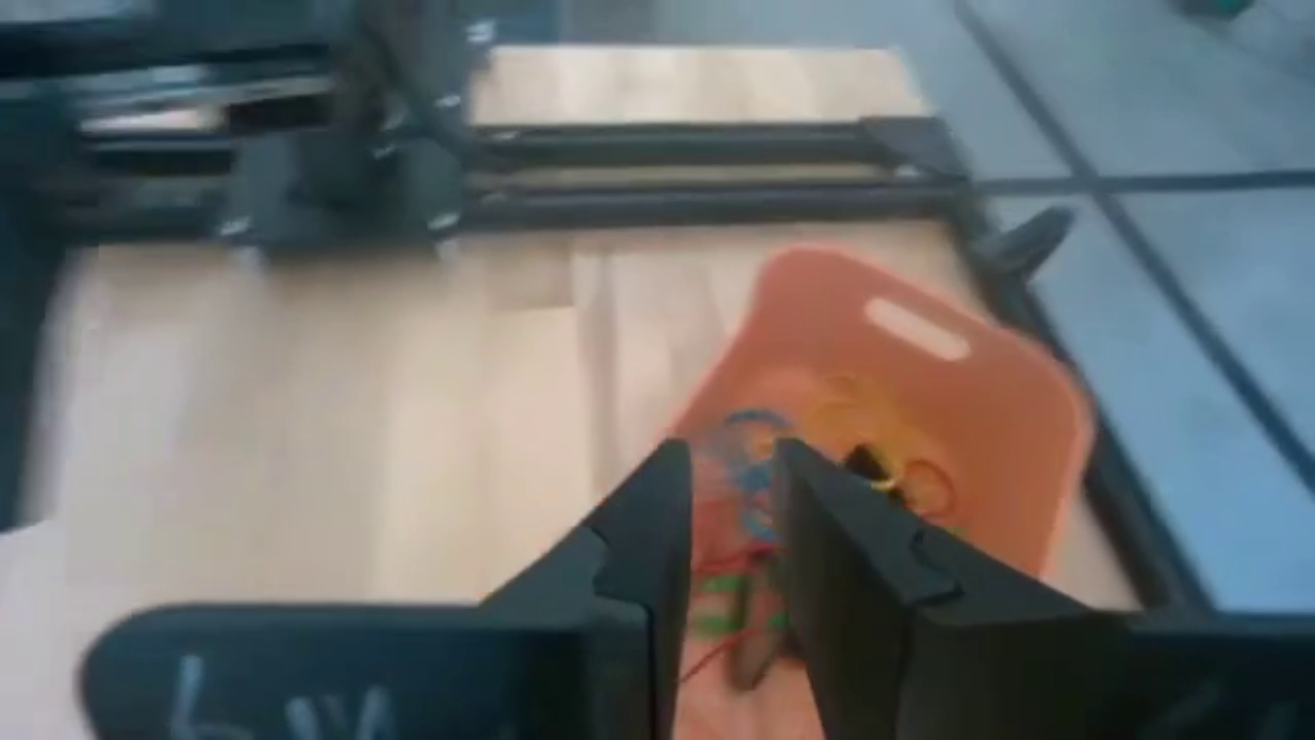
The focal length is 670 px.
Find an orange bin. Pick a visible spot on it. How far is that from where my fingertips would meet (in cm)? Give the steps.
Where the fingertips would meet: at (719, 480), depth ≈ 10.9 cm
Orange bin: at (859, 366), depth ≈ 32.9 cm
Ahead = object depth − fingertip depth = 32.9 − 10.9 = 22.0 cm
Right of the fingertips ≈ 9.1 cm
Down from the fingertips ≈ -1.8 cm
Total distance = √(ahead² + right² + down²) = √(22.0² + 9.1² + (-1.8)²) = 23.9 cm
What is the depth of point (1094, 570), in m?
0.307
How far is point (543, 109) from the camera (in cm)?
45.4
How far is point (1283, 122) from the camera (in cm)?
206.0
